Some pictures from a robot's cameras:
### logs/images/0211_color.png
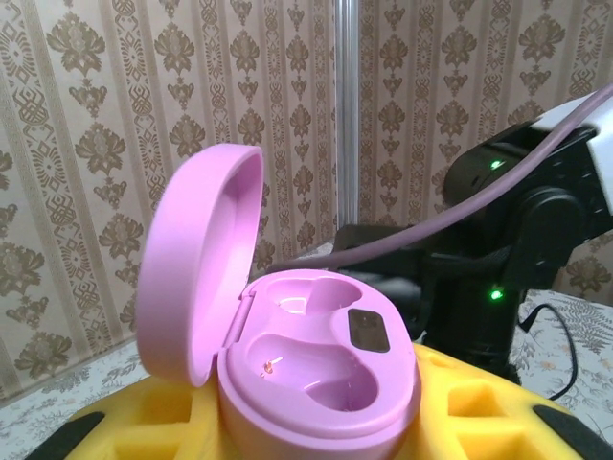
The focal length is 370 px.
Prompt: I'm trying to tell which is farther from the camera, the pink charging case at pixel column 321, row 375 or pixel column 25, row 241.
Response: pixel column 25, row 241

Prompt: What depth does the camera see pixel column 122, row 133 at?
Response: 55.1 cm

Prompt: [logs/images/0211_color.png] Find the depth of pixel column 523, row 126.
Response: 23.3 cm

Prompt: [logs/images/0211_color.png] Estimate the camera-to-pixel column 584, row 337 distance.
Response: 55.0 cm

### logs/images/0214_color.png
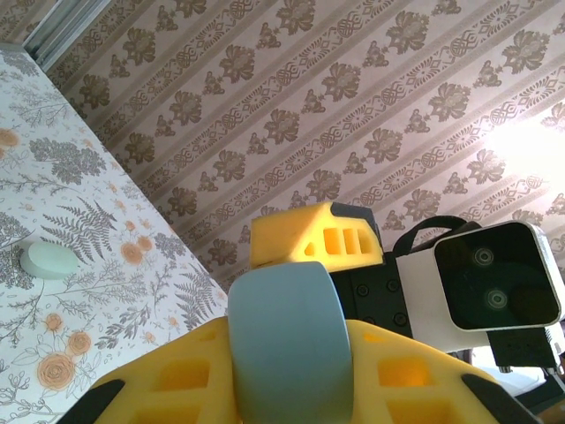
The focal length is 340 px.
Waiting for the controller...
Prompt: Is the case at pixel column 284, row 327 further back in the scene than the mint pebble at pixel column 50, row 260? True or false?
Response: false

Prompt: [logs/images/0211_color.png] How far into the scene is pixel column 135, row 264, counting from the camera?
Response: 60.5 cm

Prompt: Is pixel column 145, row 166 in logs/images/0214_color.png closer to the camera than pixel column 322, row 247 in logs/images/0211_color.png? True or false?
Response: true

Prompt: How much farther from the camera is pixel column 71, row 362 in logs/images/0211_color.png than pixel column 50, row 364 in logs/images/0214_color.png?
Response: 18.6 cm

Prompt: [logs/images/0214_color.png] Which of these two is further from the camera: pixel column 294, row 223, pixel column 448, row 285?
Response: pixel column 448, row 285

